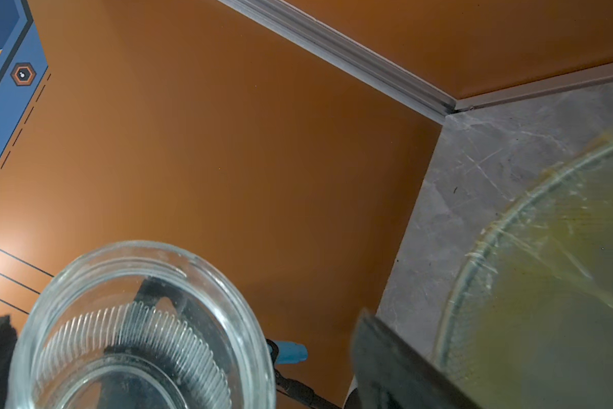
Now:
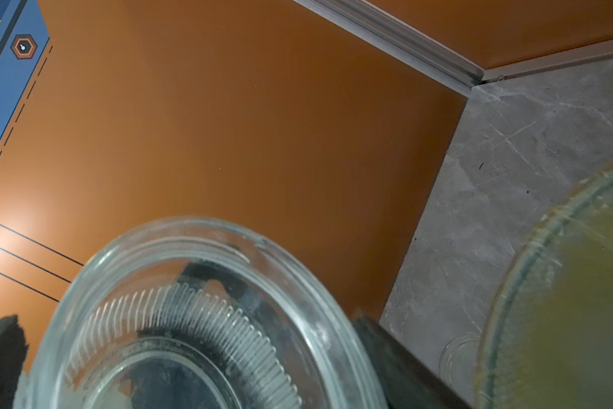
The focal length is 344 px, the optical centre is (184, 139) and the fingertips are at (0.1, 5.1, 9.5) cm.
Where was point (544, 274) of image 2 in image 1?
[485, 281]
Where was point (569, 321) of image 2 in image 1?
[507, 323]
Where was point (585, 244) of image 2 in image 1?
[516, 254]
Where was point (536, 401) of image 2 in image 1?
[482, 395]
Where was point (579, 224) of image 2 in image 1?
[510, 237]
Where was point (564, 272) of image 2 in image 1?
[500, 279]
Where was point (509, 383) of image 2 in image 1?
[458, 380]
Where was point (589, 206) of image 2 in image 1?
[517, 221]
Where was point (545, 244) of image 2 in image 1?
[485, 255]
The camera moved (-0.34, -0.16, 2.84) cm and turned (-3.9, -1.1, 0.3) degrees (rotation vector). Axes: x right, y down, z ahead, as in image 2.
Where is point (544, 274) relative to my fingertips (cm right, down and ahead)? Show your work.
Match in image 1: (485, 281)
Lens distortion: small
Corrected for the turn = (485, 281) rotated by (3.9, 1.1, -0.3) degrees = (490, 255)
Parallax in x = 490 - 544 = -54 px
Pixels from centre = 490 - 184 = 306 px
Depth = (focal length × move right - pixels from centre × move ahead) / parallax = (344 × (-0.34) - 306 × 2.84) / (-54) = (-116.96 - 869.04) / (-54) = -986 / (-54) = 18.3 cm
Right of the camera ≈ 19.3 cm
Down from the camera ≈ 6.7 cm
From the fingertips = (right, down, depth) - fingertips = (19.3, 6.7, 18.3) - (0.1, 5.1, 9.5) = (19.2, 1.6, 8.8) cm
Between the fingers? no
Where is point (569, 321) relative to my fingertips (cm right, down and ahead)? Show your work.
Match in image 1: (507, 323)
Lens distortion: small
Corrected for the turn = (507, 323) rotated by (3.9, 1.1, -0.3) degrees = (509, 295)
Parallax in x = 509 - 569 = -60 px
Pixels from centre = 509 - 184 = 325 px
Depth = (focal length × move right - pixels from centre × move ahead) / parallax = (344 × (-0.34) - 325 × 2.84) / (-60) = (-116.96 - 923) / (-60) = -1039.96 / (-60) = 17.3 cm
Right of the camera ≈ 19.4 cm
Down from the camera ≈ 8.5 cm
From the fingertips = (right, down, depth) - fingertips = (19.4, 8.5, 17.3) - (0.1, 5.1, 9.5) = (19.3, 3.4, 7.8) cm
Between the fingers? no
